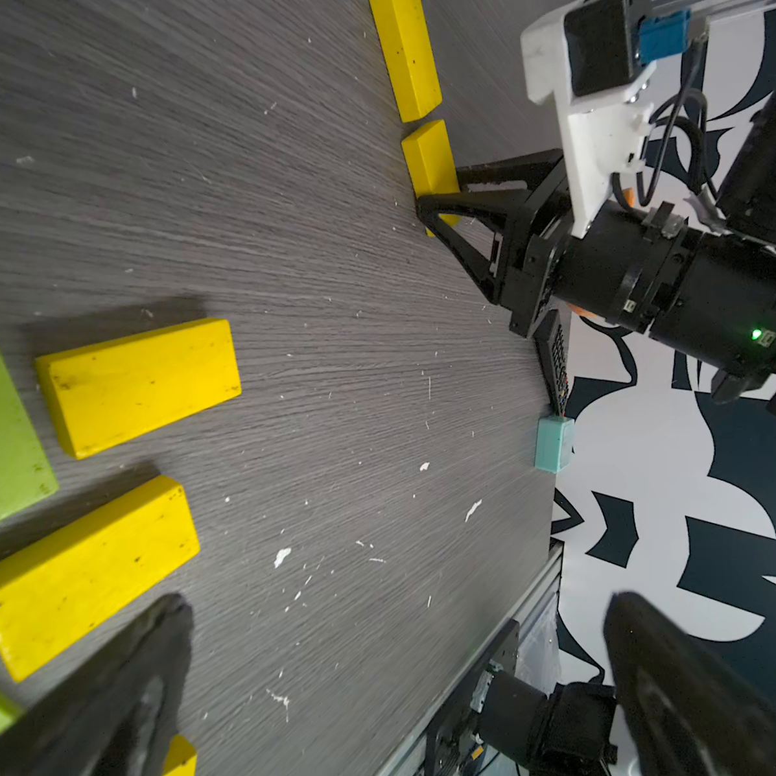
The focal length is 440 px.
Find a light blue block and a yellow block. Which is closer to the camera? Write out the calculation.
Light blue block: pixel (554, 444), depth: about 54.7 cm
Yellow block: pixel (65, 581), depth: about 13.5 cm
Comparison: 13.5 < 54.7
Closer to the camera: yellow block
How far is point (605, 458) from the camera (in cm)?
67.0
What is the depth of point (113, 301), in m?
0.15
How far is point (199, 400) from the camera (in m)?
0.16
